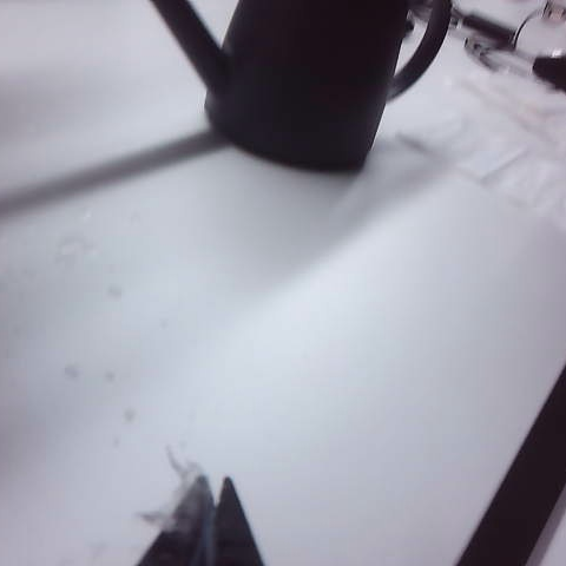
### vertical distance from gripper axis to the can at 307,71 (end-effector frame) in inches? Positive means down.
-1.1

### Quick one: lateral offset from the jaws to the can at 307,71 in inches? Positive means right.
+1.4

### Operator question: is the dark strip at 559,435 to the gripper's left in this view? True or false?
False.

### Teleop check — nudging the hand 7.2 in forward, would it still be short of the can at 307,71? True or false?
True.

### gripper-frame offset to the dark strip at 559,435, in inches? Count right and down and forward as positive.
(+6.3, +4.8, +5.5)

